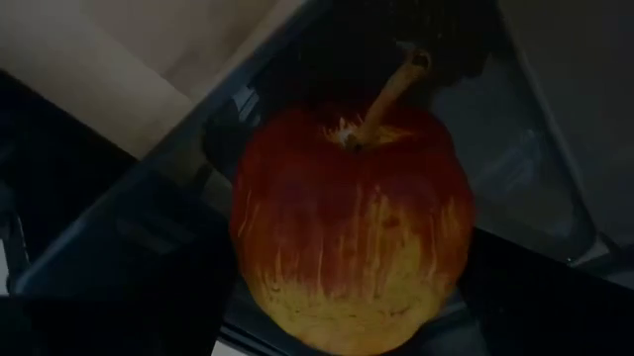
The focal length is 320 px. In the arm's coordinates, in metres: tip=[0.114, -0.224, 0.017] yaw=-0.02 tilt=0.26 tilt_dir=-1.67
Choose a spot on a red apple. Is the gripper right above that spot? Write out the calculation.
Red apple: at (352, 227)
Where the gripper would land: (348, 236)
Error right in the image ≈ -0.002 m
Error up in the image ≈ 0.026 m
Image right, in the arm's axes = (cos(yaw), sin(yaw)) = (cos(-0.02), sin(-0.02)) = (1.000, -0.020)
Image up, in the arm's axes = (-sin(yaw), cos(yaw)) = (0.020, 1.000)
Move = error right * image right + error up * image up = -0.002 * (1.000, -0.020) + 0.026 * (0.020, 1.000) = (-0.001, 0.026) m
Goal = tip + move = (0.114, -0.224) + (-0.001, 0.026) = (0.113, -0.198) m
Length of the move = sqrt((-0.001)^2 + 0.026^2) = 0.026 m
Lined up (within 0.02 m)? 0.026 >= 0.02, so no
